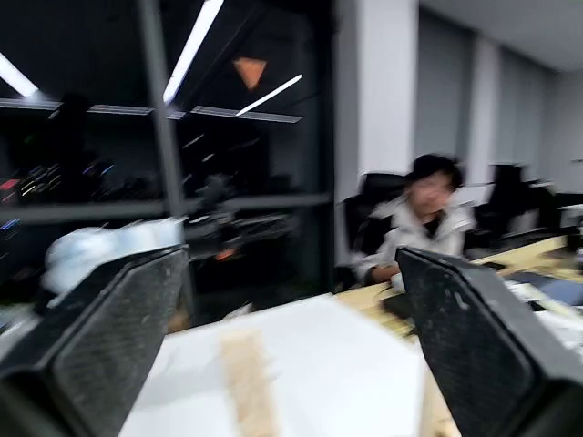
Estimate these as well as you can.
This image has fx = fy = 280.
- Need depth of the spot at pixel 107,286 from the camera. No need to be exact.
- Its depth is about 0.06 m.
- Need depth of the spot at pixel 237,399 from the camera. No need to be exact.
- Its depth is about 0.46 m.
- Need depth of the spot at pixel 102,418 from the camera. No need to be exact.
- Its depth is about 0.06 m.
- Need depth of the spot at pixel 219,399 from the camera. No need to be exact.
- Its depth is about 0.46 m.
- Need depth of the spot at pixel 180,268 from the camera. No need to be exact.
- Its depth is about 0.09 m.
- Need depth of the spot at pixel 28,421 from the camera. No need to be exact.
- Its depth is about 0.05 m.
